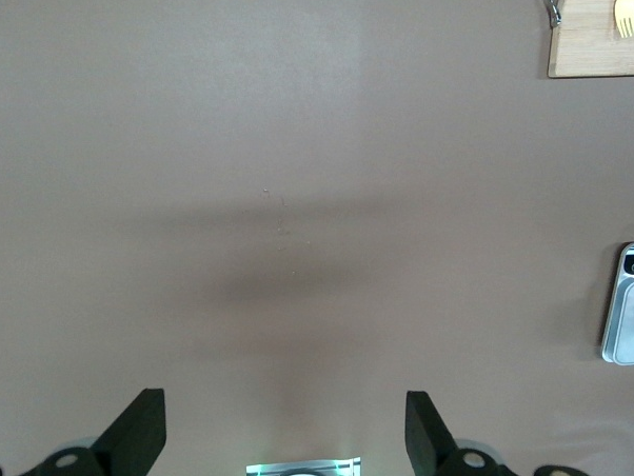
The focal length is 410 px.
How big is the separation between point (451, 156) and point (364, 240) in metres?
0.16

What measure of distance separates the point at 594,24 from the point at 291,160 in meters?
0.42

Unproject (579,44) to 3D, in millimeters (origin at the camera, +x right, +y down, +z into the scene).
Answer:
(338, -248, 528)

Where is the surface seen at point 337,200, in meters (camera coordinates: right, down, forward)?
(0.028, -0.051, 0.560)

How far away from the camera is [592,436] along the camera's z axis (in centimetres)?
73.1

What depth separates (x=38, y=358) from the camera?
1.926ft

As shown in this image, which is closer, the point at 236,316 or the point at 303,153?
the point at 303,153

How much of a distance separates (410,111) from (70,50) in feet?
1.38

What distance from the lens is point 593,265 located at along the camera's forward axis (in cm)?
62.8

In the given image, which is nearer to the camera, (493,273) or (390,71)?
(390,71)

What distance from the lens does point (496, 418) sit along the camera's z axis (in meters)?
0.70

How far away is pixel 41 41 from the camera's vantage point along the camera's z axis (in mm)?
472

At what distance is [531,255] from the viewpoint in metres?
0.61

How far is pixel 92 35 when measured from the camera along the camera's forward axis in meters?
0.47

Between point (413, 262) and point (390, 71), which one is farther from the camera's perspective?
point (413, 262)

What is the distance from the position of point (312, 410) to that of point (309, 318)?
167 mm

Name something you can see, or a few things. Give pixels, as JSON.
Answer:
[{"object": "scale", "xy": [632, 304]}]

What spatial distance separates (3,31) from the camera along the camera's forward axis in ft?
1.53
